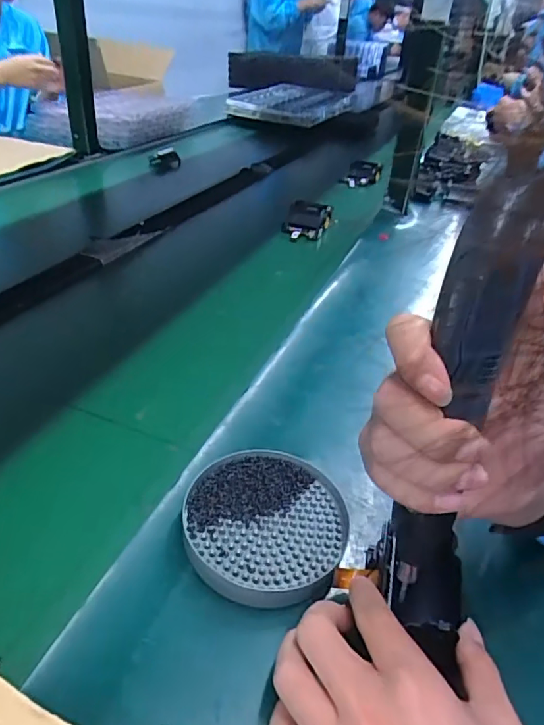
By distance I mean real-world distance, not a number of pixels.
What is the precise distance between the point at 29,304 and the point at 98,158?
2.099 ft

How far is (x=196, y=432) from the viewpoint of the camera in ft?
1.484

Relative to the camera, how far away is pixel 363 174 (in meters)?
1.103

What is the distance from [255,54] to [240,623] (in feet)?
7.790

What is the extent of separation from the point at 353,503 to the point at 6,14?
1.559m

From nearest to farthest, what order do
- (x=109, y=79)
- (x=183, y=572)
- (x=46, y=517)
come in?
(x=183, y=572) → (x=46, y=517) → (x=109, y=79)

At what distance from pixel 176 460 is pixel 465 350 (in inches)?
10.64

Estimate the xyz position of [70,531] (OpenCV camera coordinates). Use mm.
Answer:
(-144, 122, 363)

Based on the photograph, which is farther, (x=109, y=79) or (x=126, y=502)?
(x=109, y=79)

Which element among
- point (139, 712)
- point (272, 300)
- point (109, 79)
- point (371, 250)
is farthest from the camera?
point (109, 79)

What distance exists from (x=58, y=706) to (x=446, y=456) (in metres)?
0.230

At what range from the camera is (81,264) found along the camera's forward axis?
68.8cm

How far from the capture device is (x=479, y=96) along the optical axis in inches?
75.87

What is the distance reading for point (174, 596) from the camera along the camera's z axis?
313 millimetres

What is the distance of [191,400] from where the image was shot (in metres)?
0.481

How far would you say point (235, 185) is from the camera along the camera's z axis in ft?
3.449

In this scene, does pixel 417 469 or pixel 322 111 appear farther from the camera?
pixel 322 111

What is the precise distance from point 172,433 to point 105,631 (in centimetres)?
18.4

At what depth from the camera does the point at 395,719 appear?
0.732 ft

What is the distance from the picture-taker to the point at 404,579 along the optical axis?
0.938 feet

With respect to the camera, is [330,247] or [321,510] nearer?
[321,510]

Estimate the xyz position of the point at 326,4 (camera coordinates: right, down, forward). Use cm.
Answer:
(23.0, -151.5, 213.6)

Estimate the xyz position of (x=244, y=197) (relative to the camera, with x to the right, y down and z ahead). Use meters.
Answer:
(-0.060, -0.354, 1.085)
